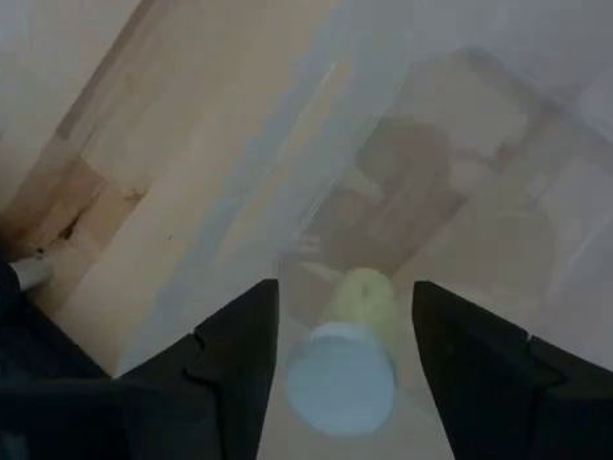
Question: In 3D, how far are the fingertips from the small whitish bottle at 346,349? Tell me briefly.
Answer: 1.9 centimetres.

